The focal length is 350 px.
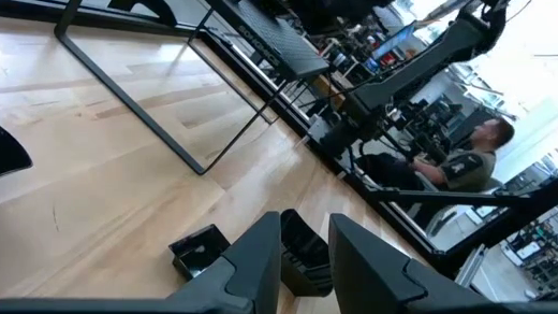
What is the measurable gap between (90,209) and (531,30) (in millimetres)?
4834

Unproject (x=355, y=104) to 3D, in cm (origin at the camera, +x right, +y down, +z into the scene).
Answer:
(15.7, -10.6, 71.8)

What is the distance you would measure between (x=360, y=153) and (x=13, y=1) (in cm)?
66.4

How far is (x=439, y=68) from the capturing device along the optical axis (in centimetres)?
71.7

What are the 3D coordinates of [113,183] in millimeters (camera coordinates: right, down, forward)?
(-145, 23, 301)

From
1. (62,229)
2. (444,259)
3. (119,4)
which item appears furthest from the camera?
(444,259)

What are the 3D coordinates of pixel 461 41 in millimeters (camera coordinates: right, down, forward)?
(360, -226, 687)

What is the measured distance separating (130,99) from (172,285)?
23.6cm

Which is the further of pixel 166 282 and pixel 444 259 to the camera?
pixel 444 259

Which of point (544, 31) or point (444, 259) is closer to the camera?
point (444, 259)

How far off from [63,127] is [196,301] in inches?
12.29

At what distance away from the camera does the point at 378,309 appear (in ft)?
0.22

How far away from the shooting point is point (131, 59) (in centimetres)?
48.5

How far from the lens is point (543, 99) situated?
381.7cm

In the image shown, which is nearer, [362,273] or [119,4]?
[362,273]

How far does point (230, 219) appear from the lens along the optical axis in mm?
381

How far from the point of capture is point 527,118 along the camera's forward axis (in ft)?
12.69

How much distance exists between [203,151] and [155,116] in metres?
0.07

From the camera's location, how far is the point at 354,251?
0.264ft

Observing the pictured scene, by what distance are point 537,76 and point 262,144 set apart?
174.05 inches

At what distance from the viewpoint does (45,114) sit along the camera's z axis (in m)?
0.30

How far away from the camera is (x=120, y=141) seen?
34.7 cm

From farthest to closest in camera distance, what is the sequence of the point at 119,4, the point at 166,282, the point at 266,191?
the point at 119,4 > the point at 266,191 > the point at 166,282
